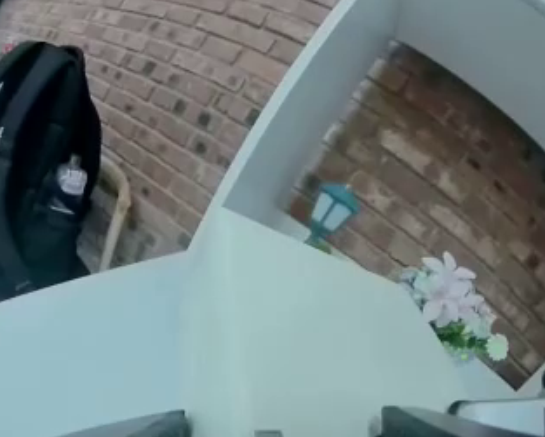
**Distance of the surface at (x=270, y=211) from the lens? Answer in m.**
0.527

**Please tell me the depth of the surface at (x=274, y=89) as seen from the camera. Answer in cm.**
61.3

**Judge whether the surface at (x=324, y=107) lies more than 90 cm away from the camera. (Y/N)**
N

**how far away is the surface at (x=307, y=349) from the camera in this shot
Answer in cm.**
9.2

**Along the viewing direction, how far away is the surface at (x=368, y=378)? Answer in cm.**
9.3

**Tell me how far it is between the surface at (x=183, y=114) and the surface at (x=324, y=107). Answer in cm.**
42.4

